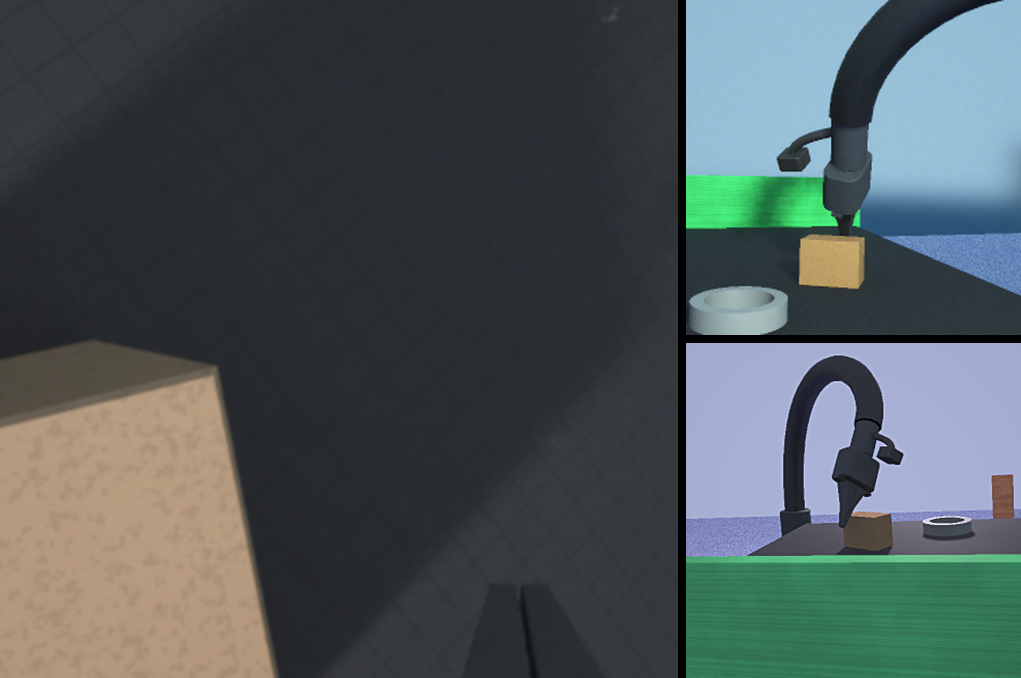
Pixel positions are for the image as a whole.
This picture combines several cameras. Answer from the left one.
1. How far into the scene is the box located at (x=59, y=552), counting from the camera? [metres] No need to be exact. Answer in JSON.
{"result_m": 0.10}
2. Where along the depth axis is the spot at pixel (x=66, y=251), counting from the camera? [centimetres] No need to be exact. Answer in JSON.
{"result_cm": 16}
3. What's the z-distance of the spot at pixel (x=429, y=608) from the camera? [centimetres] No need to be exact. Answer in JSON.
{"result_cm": 20}
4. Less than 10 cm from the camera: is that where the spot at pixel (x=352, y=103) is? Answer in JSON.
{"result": false}
